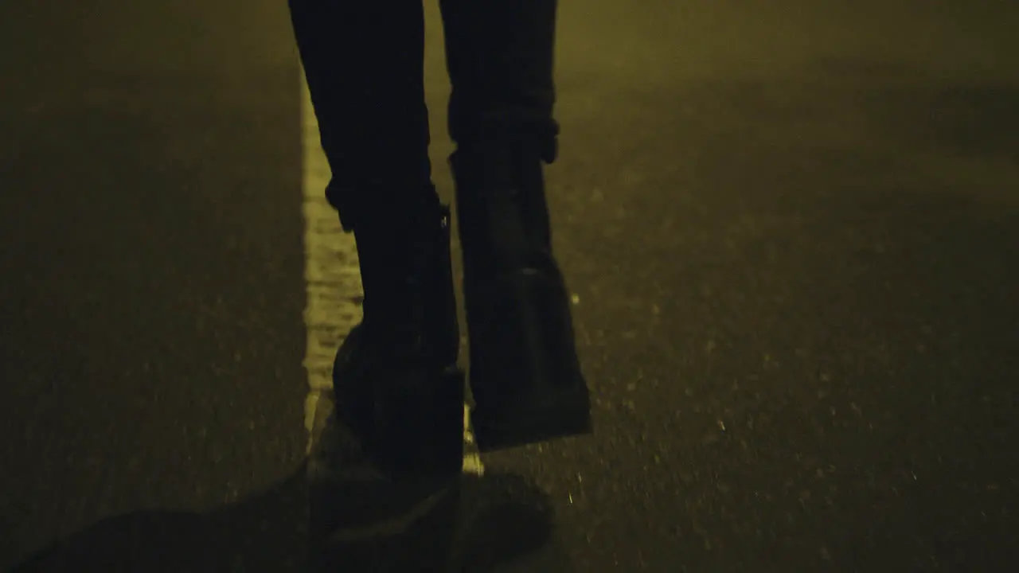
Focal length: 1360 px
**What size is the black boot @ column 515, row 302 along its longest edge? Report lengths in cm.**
I make the black boot @ column 515, row 302 about 24.9 cm.

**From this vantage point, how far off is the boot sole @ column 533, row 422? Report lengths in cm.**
Its depth is about 113.7 cm.

